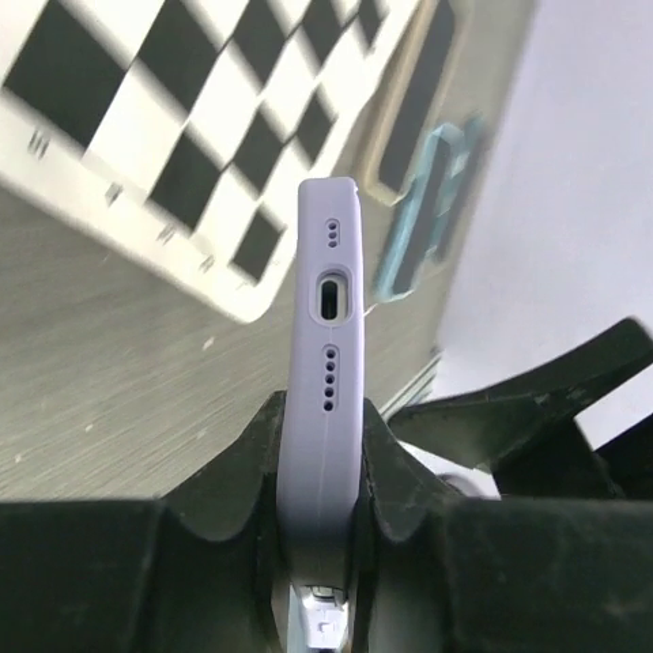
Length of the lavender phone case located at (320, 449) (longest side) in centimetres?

8.1

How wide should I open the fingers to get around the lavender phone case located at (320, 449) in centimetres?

1.3

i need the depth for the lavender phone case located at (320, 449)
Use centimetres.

9.3

